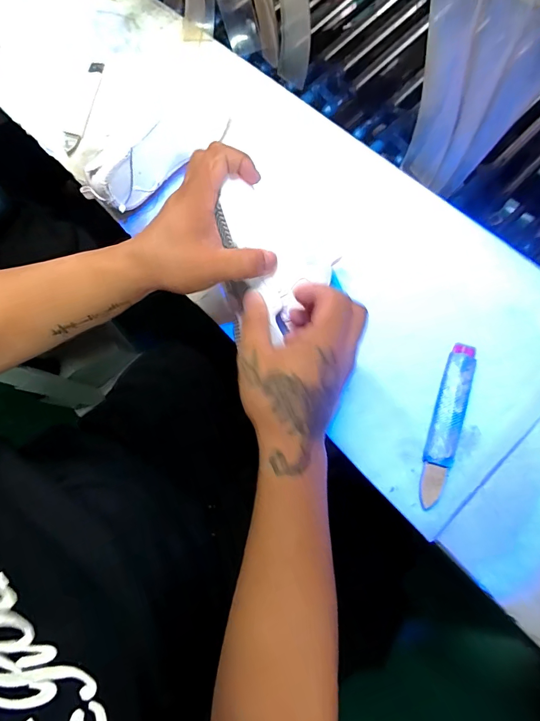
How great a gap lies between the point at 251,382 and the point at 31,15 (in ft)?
2.669

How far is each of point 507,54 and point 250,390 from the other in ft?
1.146

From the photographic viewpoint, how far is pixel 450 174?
42.2 cm

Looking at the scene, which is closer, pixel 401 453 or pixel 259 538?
pixel 259 538

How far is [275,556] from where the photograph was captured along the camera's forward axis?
284mm

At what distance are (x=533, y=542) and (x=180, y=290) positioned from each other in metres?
0.391

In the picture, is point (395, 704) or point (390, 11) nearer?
point (390, 11)

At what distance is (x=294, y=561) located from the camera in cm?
28.0

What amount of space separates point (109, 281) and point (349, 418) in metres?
0.263

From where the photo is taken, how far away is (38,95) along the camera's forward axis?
56.8cm

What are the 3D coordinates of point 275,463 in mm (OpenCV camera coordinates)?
(4, 75, 270)

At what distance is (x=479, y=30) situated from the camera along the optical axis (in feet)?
1.018

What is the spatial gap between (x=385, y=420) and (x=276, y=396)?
0.502 feet

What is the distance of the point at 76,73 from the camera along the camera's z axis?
569mm

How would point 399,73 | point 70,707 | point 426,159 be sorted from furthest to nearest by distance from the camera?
point 399,73, point 426,159, point 70,707

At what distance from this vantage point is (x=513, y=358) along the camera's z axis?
37.5 cm

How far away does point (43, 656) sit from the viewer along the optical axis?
0.194 meters

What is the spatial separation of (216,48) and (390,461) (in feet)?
2.033

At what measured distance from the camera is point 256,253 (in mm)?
325

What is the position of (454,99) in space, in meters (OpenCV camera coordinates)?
(0.186, -0.263, 0.373)

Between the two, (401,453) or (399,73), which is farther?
(399,73)

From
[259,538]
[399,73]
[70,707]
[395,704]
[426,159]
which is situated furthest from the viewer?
[395,704]

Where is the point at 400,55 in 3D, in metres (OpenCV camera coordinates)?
(0.198, -0.461, 0.559)
